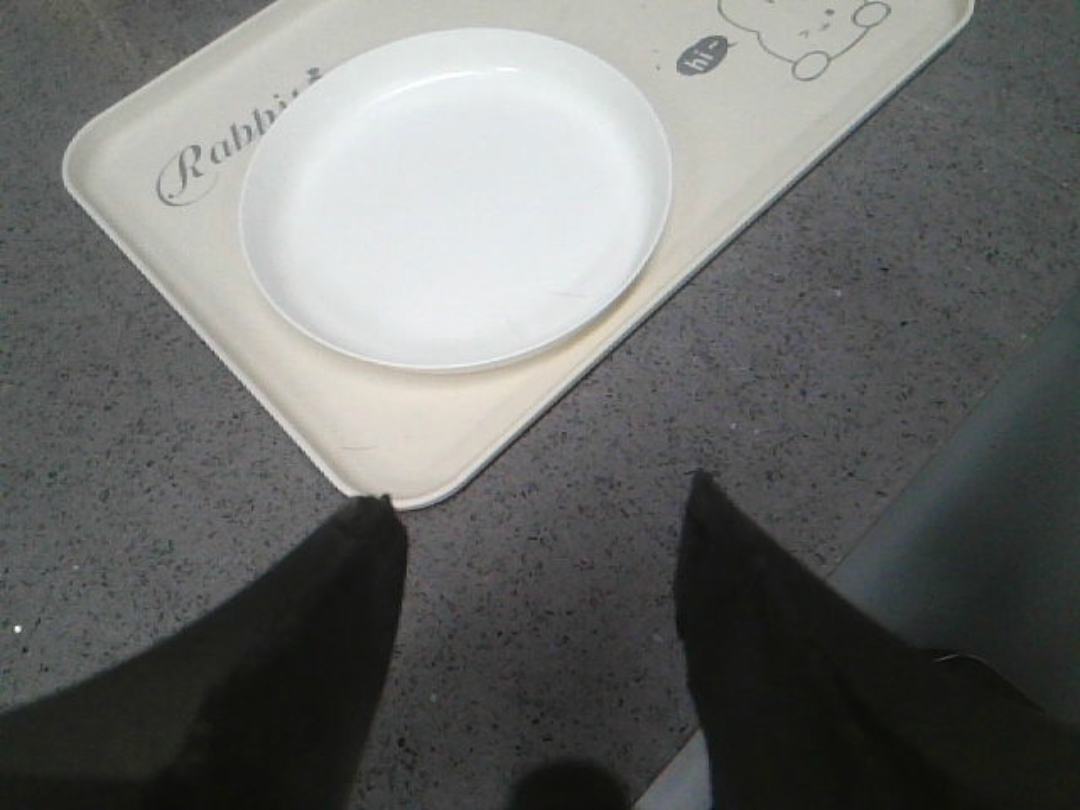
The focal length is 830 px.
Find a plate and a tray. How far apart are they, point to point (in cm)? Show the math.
Plate: pixel (459, 198), depth ≈ 36.9 cm
Tray: pixel (755, 85), depth ≈ 38.9 cm
Gap across the image ≈ 14.8 cm
Depth gap = 38.9 − 36.9 = 2.0 cm
Straight-line distance = √(gap across the image² + depth gap²) = √(14.8² + 2.0²) = 14.9 cm
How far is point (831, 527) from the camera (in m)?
0.29
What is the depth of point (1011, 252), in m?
0.33
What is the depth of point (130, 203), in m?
0.39
